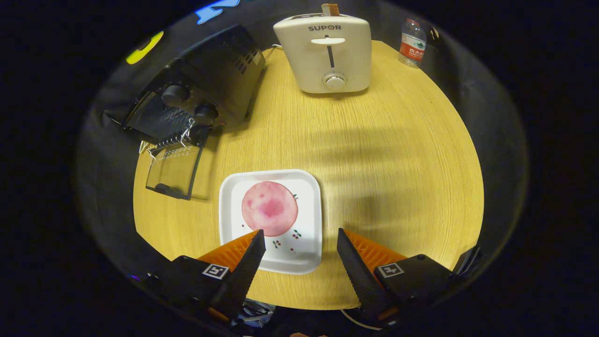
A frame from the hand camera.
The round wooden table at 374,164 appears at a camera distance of 0.175 m.
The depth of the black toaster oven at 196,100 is 0.160 m.
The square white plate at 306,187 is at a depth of 0.183 m.
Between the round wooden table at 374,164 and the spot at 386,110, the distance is 0.117 m.
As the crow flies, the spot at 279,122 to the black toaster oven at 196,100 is 0.146 m.
